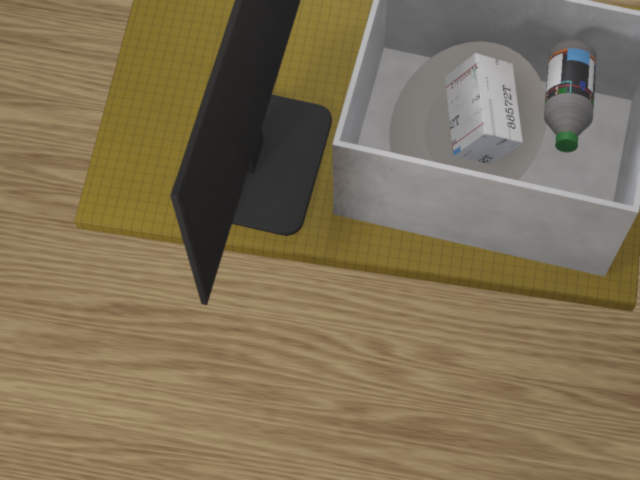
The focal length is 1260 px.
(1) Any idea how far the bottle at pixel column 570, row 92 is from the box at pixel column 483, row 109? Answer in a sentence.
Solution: Measured in 3D, the distance from the bottle at pixel column 570, row 92 to the box at pixel column 483, row 109 is 0.12m.
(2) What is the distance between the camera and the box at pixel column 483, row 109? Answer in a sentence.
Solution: The box at pixel column 483, row 109 lies at roughly 1.69m from the camera.
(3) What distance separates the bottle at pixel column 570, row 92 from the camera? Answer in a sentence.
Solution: From the viewpoint of this photo, the bottle at pixel column 570, row 92 is 1.69m away.
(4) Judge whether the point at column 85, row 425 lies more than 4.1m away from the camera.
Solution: no
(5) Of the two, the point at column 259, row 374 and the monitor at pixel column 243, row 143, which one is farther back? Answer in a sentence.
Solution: Comparing the point at column 259, row 374 with the monitor at pixel column 243, row 143, the object at greater depth is the point at column 259, row 374.
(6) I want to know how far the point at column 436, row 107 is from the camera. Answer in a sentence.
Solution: The photo places the point at column 436, row 107 at a depth of 1.84m.
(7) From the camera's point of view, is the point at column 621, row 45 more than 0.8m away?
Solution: yes
